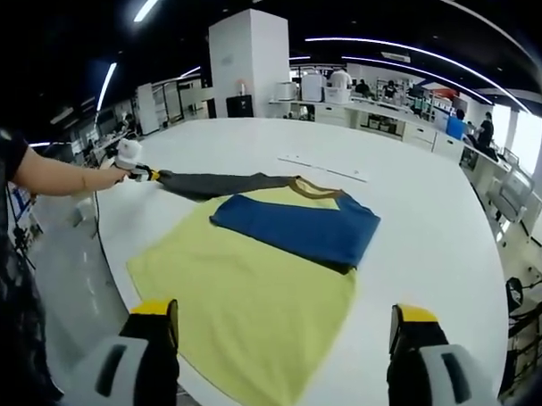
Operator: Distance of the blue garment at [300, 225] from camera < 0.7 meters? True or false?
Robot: true
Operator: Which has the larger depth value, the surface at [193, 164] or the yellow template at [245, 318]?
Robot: The surface at [193, 164].
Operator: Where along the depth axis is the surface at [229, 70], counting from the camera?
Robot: 2.433 meters or so.
